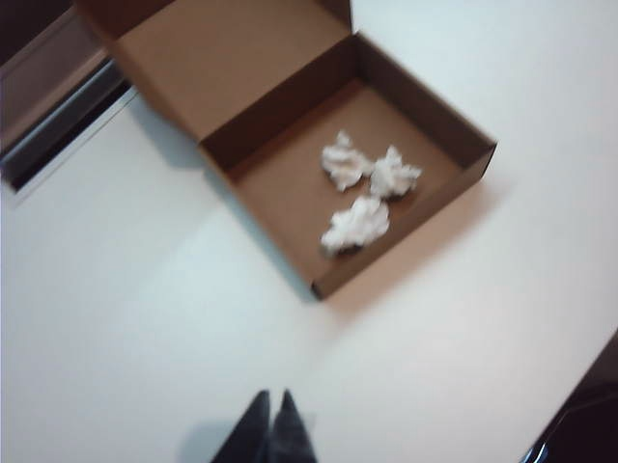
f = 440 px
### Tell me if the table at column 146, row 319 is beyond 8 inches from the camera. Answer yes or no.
Yes.

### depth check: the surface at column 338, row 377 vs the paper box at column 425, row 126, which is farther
The paper box at column 425, row 126.

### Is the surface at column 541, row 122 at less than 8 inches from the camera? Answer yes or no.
No.

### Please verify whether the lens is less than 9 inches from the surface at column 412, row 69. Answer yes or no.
No.

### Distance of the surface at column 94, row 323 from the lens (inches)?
17.3 inches.

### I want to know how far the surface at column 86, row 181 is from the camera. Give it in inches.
19.7 inches.

